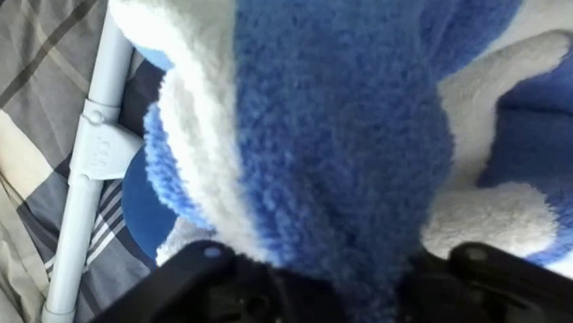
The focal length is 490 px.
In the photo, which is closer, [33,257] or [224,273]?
[224,273]

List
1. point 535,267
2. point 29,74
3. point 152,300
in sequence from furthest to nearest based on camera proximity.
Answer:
point 29,74, point 535,267, point 152,300

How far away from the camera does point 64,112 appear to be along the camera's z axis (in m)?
0.425

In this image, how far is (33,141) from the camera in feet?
1.423

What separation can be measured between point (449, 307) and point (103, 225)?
414mm

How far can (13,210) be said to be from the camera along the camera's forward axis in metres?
0.456

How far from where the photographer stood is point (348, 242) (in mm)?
116

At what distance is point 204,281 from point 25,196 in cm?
41.5

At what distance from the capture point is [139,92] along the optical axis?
0.437 m

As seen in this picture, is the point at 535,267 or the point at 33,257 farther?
the point at 33,257

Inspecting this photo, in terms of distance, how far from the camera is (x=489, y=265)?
0.405 ft

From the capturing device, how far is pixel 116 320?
0.095m

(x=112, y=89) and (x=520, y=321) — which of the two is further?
(x=112, y=89)

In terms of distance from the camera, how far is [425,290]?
0.344 ft

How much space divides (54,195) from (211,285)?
1.289ft

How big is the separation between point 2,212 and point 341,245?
0.444m

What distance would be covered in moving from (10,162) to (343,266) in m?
0.431

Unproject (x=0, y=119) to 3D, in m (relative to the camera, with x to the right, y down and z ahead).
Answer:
(-0.264, -0.039, 0.431)

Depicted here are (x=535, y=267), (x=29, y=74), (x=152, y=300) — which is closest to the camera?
(x=152, y=300)

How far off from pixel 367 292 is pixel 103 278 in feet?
1.367

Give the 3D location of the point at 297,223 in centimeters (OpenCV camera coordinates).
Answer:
(0.2, 1.4, 11.1)

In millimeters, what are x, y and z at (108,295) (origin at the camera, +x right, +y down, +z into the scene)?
(-176, 131, 470)

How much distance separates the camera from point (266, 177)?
11.1cm
